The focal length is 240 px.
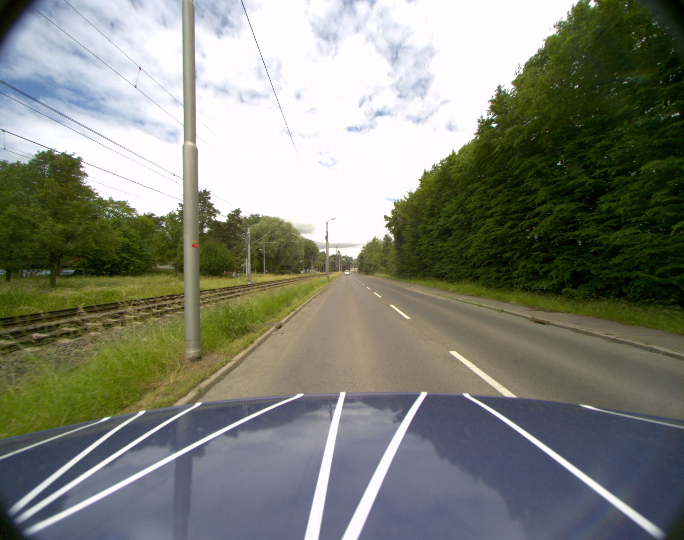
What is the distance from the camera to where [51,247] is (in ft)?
51.9

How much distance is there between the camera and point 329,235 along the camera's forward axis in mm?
34330

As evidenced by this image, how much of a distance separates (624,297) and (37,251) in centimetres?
3235

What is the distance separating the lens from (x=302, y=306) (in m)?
11.1

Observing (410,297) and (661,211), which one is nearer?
(661,211)

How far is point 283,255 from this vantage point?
230ft

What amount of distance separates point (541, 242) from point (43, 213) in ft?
99.9

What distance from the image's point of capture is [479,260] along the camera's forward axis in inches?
616

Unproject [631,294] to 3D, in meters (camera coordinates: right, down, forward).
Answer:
(10.65, 0.81, 8.87)

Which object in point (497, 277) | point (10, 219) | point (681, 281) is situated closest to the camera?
point (681, 281)

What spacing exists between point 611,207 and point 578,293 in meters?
3.54

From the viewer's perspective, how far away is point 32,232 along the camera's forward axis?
18682mm

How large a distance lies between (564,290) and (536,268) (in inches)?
60.0

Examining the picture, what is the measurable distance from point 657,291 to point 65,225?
31.5 meters

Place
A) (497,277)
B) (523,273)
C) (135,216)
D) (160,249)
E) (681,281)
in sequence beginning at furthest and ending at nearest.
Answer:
1. (135,216)
2. (160,249)
3. (497,277)
4. (523,273)
5. (681,281)

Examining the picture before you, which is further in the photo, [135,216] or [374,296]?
[135,216]

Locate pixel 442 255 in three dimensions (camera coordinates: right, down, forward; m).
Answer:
(9.56, -1.67, 23.09)

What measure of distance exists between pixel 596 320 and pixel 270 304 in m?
10.5

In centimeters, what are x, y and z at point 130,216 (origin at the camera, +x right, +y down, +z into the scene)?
(-3779, -997, 4267)

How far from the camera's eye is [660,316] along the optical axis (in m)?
7.41

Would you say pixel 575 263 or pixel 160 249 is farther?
pixel 160 249

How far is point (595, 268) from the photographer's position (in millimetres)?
9452

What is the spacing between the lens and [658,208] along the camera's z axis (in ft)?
25.3
